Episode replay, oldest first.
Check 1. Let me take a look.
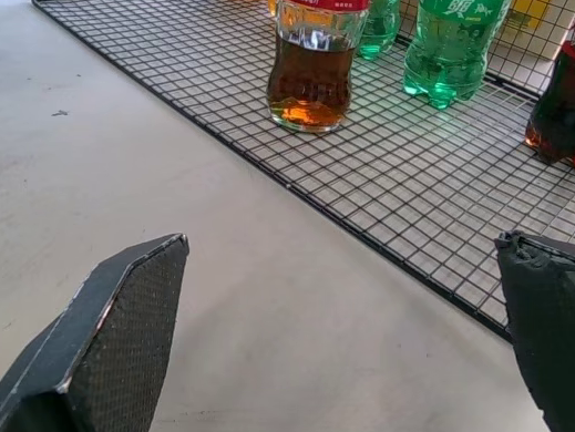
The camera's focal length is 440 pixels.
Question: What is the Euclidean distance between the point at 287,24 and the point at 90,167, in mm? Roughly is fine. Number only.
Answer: 135

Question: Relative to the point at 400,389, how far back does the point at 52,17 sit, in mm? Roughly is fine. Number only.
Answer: 221

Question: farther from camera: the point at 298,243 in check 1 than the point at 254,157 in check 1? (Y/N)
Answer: N

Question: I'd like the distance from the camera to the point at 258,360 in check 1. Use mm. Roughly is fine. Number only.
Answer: 154

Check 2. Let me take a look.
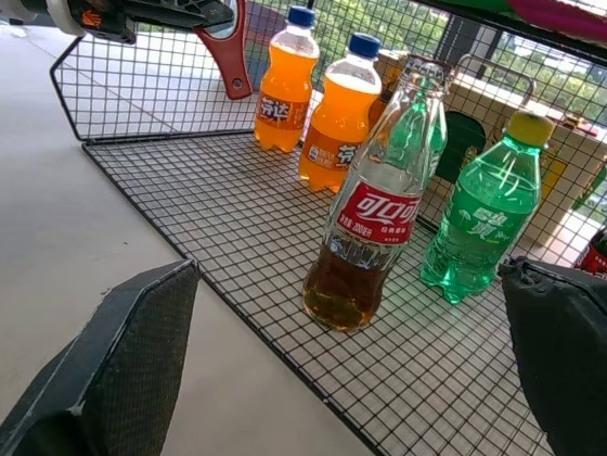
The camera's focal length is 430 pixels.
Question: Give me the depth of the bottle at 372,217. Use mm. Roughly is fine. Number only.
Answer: 256

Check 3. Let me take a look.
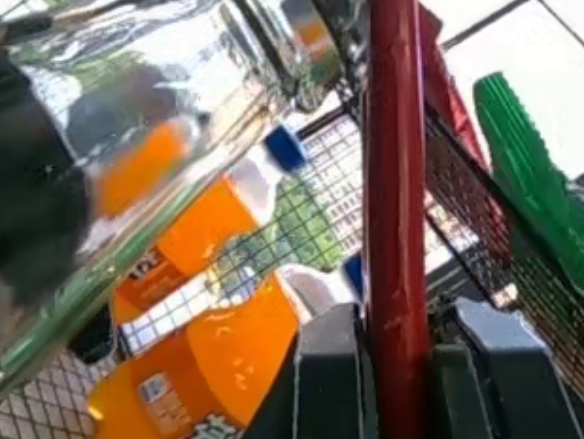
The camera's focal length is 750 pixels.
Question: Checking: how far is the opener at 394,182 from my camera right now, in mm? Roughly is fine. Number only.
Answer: 80

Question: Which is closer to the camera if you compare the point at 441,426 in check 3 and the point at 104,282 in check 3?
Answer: point at 441,426 in check 3

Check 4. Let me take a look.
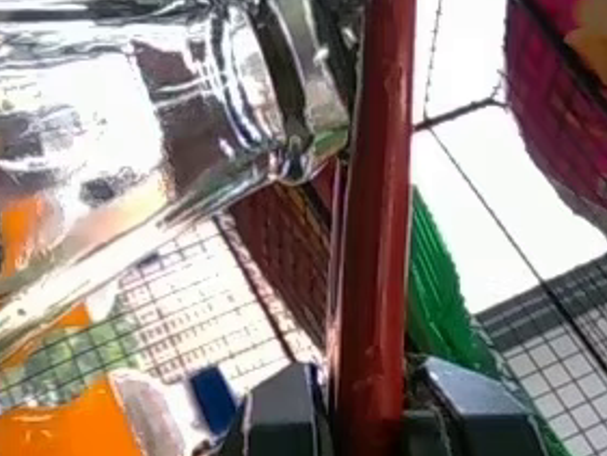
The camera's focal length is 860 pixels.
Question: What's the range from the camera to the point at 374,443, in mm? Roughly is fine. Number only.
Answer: 74

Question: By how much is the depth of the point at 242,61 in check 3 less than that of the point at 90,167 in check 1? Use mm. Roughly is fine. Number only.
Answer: 119

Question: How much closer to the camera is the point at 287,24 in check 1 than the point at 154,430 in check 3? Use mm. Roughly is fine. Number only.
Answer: 88

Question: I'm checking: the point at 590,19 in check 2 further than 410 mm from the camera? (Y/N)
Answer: N

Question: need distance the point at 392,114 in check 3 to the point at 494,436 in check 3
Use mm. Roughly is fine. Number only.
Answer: 36

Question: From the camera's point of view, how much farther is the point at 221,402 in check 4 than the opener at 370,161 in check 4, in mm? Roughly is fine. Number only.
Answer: 261

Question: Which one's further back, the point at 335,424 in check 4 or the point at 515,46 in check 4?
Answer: point at 515,46 in check 4

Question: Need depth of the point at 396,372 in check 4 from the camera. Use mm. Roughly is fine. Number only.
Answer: 79

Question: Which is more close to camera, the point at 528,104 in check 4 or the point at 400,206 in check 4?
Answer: point at 400,206 in check 4

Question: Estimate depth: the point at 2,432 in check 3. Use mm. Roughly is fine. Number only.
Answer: 292

